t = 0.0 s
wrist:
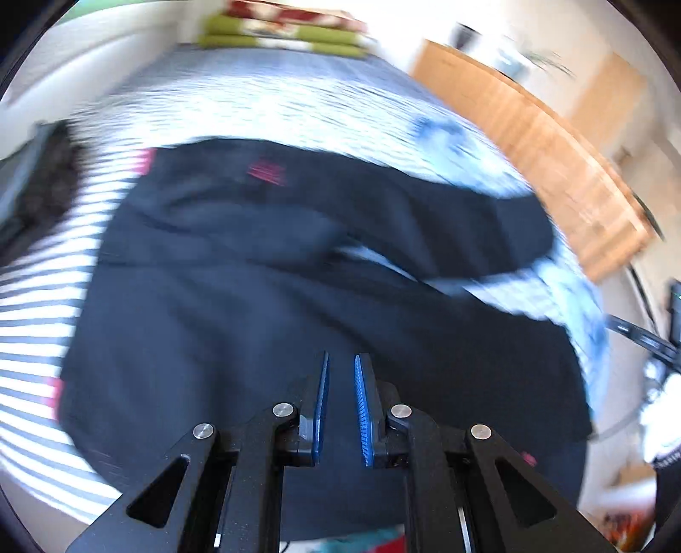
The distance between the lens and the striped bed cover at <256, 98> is 17.4 inches.
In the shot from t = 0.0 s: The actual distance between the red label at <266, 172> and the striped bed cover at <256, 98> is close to 12.2 inches.
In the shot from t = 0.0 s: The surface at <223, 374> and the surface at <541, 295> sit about 18.7 inches from each other.
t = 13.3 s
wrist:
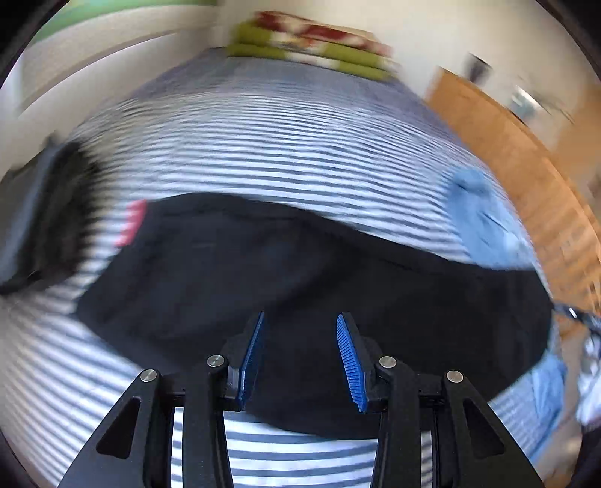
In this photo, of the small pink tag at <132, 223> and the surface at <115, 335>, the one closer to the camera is the surface at <115, 335>.
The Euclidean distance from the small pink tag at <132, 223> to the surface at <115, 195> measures 4.0 inches.
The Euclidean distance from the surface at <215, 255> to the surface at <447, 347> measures 13.7 inches.
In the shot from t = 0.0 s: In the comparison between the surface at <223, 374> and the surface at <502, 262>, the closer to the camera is the surface at <223, 374>.
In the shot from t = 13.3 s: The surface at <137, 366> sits 7.7 inches from the camera.
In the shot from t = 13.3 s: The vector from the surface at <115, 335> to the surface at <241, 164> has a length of 13.8 inches.
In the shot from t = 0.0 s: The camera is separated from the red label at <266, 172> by 12.3 inches.
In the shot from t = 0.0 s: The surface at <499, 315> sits 12.0 inches from the camera.
